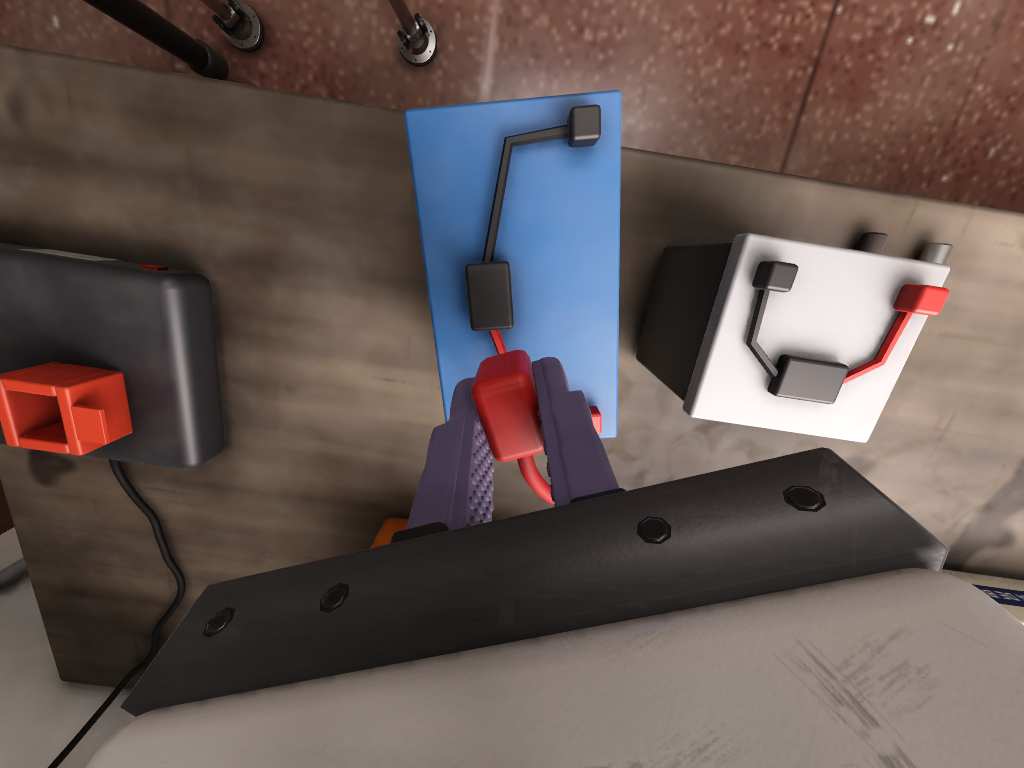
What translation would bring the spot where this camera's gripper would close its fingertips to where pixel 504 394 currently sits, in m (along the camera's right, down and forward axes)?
(-0.002, 0.001, -0.032)

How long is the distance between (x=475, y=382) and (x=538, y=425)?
24 millimetres

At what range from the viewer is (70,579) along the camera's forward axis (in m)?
0.384

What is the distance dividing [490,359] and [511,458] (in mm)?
38

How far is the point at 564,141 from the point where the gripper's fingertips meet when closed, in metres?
0.105

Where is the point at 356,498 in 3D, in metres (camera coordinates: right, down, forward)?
(-0.139, 0.102, 0.348)

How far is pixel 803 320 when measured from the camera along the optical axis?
181 millimetres

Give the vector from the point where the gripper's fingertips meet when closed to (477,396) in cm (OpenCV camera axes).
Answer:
(-1.1, 0.2, -3.1)

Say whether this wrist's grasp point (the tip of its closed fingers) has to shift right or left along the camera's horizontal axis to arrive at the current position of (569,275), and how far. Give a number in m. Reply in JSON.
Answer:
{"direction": "right", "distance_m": 0.026}

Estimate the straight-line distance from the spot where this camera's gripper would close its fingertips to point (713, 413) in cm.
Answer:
11.1

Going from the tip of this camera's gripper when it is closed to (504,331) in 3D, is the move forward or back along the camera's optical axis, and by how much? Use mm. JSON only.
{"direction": "forward", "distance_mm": 33}

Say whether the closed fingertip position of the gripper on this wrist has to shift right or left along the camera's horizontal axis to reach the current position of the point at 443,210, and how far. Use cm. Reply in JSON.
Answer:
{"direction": "left", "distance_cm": 3.0}

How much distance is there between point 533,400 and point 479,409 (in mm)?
17

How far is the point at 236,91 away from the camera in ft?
0.831

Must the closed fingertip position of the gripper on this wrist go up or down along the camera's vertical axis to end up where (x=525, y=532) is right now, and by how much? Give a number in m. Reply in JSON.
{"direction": "down", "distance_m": 0.021}

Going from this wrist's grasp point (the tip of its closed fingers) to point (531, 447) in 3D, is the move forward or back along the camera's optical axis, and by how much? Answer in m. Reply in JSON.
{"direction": "back", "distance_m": 0.026}

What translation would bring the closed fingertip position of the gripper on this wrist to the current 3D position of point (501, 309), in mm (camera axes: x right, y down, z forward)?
(-5, -36, 22)

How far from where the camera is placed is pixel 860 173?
1034mm

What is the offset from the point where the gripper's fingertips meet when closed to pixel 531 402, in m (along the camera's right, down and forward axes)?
(0.006, 0.004, -0.030)

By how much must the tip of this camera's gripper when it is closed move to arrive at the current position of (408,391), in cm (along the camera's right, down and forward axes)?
(-8.4, 0.4, 16.2)
